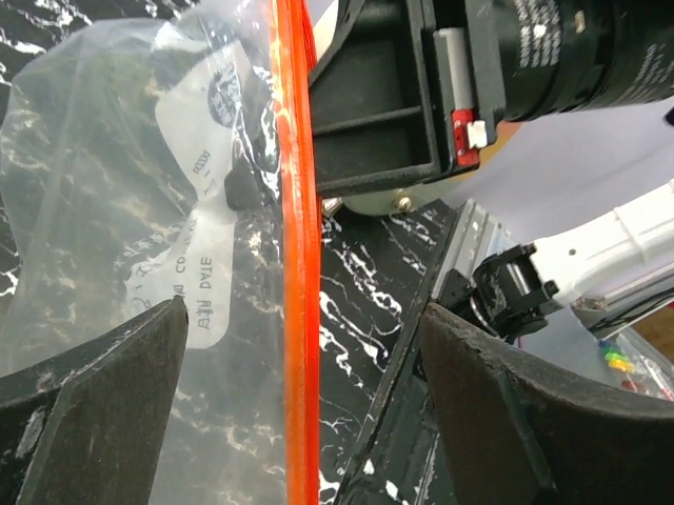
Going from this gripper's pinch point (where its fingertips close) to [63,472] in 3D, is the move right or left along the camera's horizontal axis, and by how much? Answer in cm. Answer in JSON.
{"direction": "left", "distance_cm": 3.4}

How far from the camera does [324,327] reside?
0.486 m

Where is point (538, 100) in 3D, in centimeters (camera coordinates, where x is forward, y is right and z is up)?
(19.4, 8.3, 6.3)

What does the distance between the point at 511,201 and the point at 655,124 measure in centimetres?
21.6

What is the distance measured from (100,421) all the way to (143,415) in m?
0.024

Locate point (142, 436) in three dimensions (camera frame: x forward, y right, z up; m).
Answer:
(0.108, -0.048, -0.045)

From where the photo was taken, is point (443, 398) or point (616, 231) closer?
point (443, 398)

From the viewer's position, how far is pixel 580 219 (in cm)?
74.8

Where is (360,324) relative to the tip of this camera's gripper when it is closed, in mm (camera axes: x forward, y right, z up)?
(367, 38, -61)

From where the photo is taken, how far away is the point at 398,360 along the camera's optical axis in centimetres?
51.6

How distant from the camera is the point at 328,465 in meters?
0.403

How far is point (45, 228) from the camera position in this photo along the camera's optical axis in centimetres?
37.3

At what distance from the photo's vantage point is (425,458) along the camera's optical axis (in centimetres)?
46.5

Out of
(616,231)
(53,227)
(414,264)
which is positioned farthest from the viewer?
(414,264)

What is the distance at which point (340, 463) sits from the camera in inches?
16.16

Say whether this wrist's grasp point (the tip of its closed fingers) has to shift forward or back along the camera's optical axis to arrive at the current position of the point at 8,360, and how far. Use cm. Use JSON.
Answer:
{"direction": "forward", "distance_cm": 16.3}

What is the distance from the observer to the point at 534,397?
7.7cm

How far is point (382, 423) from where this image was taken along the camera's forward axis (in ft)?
1.509

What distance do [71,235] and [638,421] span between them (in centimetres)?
41.5

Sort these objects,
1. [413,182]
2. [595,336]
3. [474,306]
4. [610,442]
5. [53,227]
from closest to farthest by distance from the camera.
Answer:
1. [610,442]
2. [413,182]
3. [53,227]
4. [474,306]
5. [595,336]

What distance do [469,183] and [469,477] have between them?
0.730m

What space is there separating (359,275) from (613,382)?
461 mm

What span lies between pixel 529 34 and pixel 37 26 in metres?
0.555

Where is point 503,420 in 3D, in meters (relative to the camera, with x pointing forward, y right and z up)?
(0.084, 0.030, -0.031)

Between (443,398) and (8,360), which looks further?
(8,360)

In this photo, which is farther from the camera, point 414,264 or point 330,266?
point 414,264

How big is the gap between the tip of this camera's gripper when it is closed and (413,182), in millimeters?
68
